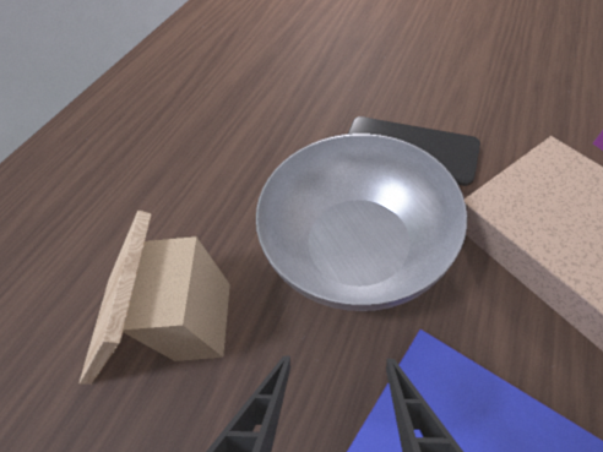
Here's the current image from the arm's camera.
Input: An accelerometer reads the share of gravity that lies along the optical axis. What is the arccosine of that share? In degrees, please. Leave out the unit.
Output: 35
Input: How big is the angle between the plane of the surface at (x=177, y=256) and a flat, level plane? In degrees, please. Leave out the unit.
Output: 0
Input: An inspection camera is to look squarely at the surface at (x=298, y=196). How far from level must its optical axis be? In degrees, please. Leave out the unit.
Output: 44
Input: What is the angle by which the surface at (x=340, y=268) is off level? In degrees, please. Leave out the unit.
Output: 0
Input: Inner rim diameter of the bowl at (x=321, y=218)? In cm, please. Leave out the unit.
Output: 17.2
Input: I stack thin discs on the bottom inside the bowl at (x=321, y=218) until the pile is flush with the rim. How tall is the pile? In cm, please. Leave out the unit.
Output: 5.4
